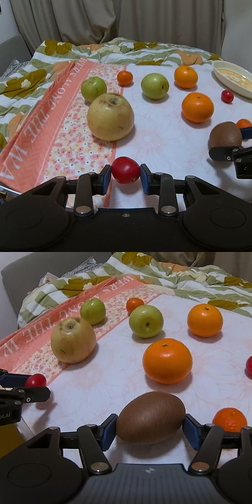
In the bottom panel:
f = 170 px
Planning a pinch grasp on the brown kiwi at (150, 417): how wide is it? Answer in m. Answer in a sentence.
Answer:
The brown kiwi at (150, 417) has a width of 0.053 m.
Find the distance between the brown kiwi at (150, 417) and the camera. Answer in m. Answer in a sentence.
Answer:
From the viewpoint of this photo, the brown kiwi at (150, 417) is 0.121 m away.
